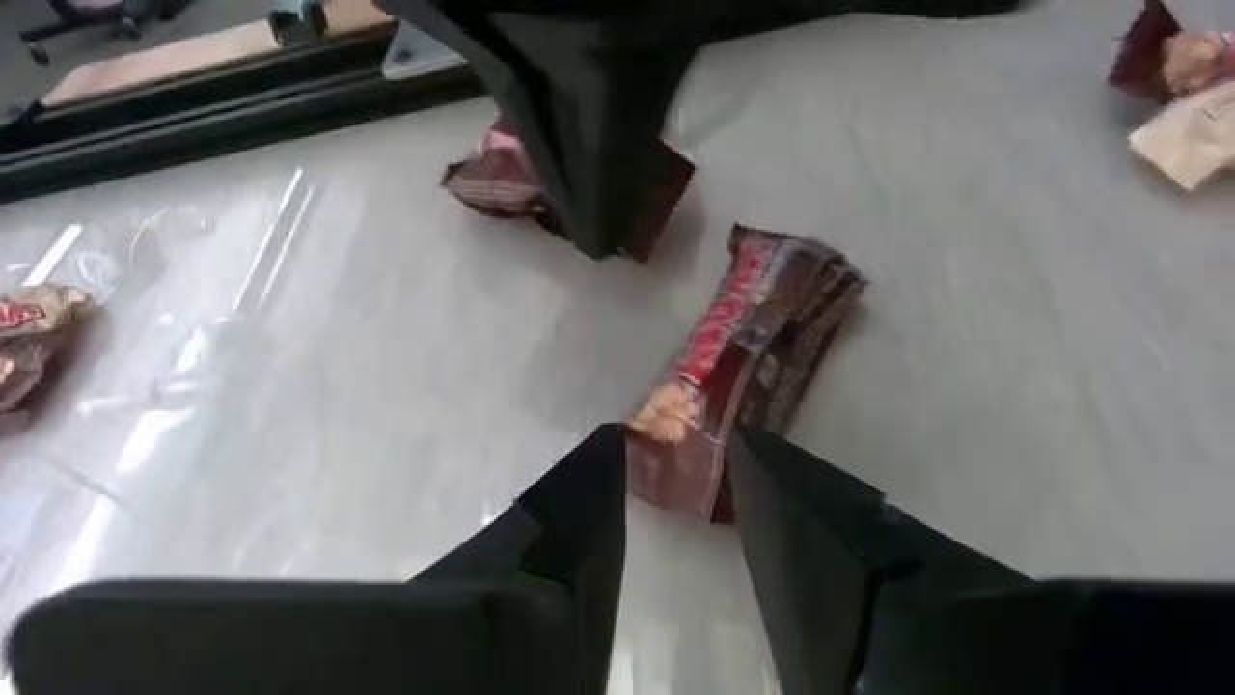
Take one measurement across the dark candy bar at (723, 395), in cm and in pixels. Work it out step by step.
True size ≈ 8.2 cm
Edges: (662, 506), (810, 239)
Size in pixels = √((810 − 662)² + (506 − 239)²) = 305 px
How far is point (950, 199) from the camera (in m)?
0.209
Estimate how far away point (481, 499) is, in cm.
18.2
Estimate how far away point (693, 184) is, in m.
0.236
